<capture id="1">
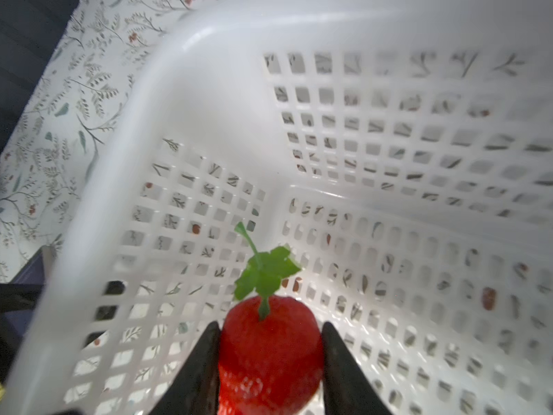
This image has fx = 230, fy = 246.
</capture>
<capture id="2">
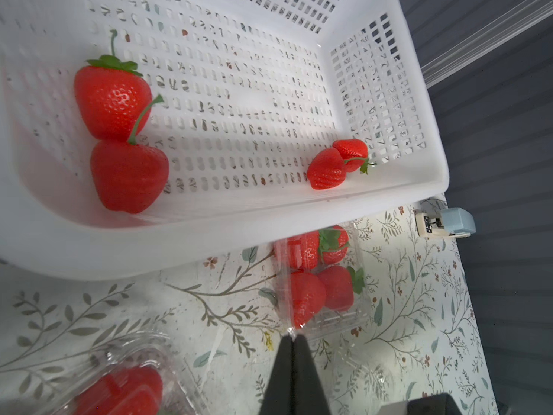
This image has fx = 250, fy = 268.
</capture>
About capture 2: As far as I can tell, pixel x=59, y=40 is 0.174 m from the camera.
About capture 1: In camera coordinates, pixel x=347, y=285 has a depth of 0.151 m.
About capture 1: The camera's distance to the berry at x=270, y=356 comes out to 0.075 m.
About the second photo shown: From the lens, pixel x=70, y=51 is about 0.177 m away.
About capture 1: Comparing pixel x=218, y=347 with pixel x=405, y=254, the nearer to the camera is pixel x=218, y=347.
